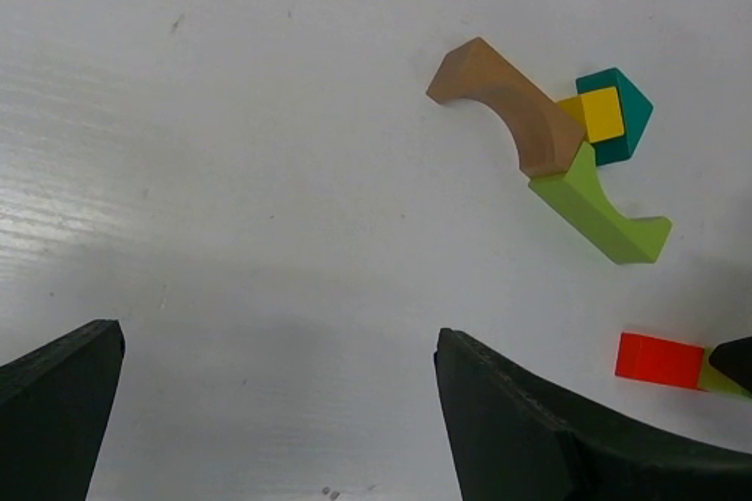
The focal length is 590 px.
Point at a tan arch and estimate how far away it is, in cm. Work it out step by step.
Pixel: (472, 73)
Edges: (445, 59), (572, 161)
Span in pixels = sqrt((572 - 445)^2 + (161 - 59)^2) = 163 px
Physical span: about 7.9 cm
Depth = focal length * physical span / span in pixels = 590 * 7.9 / 163 = 28.6 cm
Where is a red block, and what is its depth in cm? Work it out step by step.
Pixel: (648, 358)
Edges: (655, 382), (663, 341)
Span in pixels = sqrt((663 - 655)^2 + (382 - 341)^2) = 42 px
Physical span: about 2.3 cm
Depth = focal length * physical span / span in pixels = 590 * 2.3 / 42 = 32.3 cm
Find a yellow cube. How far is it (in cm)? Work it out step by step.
Pixel: (594, 108)
Edges: (586, 92), (598, 140)
Span in pixels = sqrt((598 - 586)^2 + (140 - 92)^2) = 49 px
Physical span: about 2.4 cm
Depth = focal length * physical span / span in pixels = 590 * 2.4 / 49 = 28.9 cm
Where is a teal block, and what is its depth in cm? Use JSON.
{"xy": [634, 105], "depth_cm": 29.6}
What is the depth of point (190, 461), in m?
0.240
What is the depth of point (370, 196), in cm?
26.9
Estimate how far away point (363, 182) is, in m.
0.267
